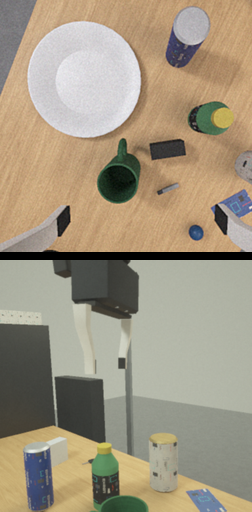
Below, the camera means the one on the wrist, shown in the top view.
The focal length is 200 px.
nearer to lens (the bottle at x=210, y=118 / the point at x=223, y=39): bottle at x=210, y=118
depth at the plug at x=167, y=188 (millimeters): 421
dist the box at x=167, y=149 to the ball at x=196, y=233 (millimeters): 191
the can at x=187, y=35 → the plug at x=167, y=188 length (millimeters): 293
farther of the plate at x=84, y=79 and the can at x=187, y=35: plate
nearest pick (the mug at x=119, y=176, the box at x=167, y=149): box
